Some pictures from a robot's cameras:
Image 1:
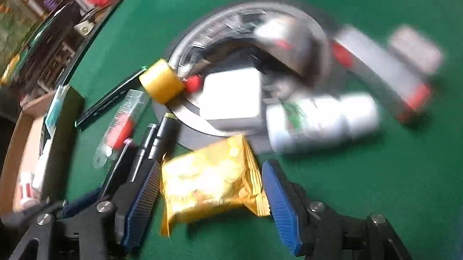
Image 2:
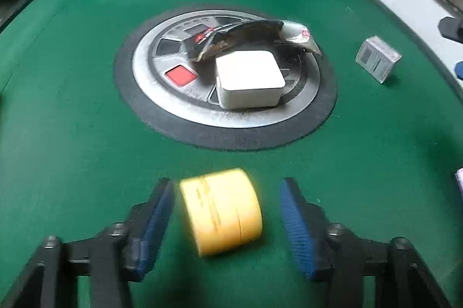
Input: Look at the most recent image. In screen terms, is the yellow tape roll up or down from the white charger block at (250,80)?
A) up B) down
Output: B)
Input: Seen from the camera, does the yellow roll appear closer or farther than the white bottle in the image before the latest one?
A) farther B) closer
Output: A)
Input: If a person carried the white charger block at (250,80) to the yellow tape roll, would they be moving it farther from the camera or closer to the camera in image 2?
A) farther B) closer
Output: B)
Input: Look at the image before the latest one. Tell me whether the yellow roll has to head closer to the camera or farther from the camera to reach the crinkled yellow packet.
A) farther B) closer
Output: B)
